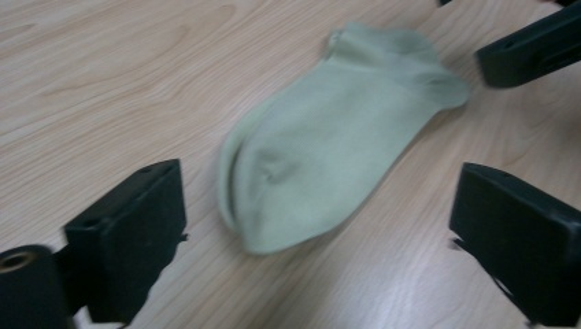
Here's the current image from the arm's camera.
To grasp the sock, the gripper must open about eight centimetres.
